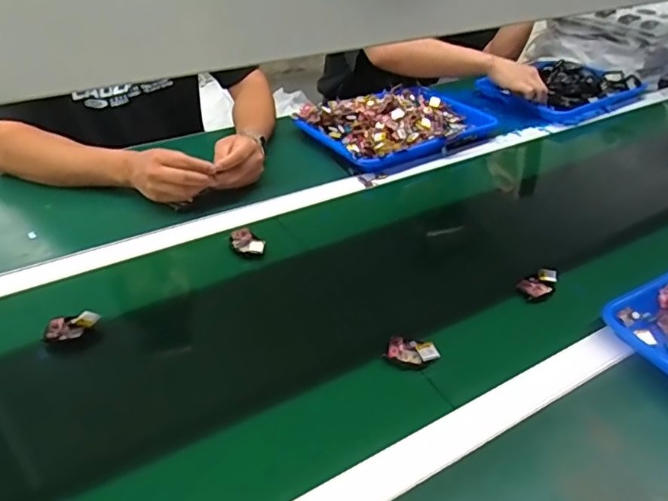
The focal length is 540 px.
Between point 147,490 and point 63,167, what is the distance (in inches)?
20.96

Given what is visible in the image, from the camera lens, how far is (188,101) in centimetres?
109.3

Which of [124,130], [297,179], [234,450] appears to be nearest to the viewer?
[234,450]

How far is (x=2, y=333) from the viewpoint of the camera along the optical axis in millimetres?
1108

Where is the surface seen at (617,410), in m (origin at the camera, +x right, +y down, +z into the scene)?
(0.282, 0.159, 0.538)

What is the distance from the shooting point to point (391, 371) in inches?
22.18

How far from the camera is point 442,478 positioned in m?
0.465

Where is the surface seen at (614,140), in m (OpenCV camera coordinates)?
(0.689, -0.269, 1.328)

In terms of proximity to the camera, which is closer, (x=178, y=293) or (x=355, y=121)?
(x=355, y=121)

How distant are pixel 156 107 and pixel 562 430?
2.925 feet

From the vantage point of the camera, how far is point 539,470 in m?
0.479

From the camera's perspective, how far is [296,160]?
95.9 cm

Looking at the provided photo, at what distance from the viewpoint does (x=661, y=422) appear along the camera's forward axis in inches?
21.15

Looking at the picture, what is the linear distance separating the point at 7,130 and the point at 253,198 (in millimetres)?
377

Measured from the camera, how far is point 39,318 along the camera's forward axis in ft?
3.759

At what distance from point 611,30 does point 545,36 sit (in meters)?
0.154

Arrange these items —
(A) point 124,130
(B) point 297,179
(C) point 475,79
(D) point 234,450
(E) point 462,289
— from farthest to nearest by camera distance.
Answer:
(E) point 462,289
(C) point 475,79
(A) point 124,130
(B) point 297,179
(D) point 234,450

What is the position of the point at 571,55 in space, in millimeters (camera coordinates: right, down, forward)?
(595, -487, 1355)

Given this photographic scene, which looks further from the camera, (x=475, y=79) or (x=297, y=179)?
(x=475, y=79)

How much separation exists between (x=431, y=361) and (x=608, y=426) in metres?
0.177

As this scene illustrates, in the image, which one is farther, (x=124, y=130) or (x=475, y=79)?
(x=475, y=79)

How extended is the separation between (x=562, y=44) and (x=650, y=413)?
1085mm

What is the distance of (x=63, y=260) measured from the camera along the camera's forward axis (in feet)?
2.309
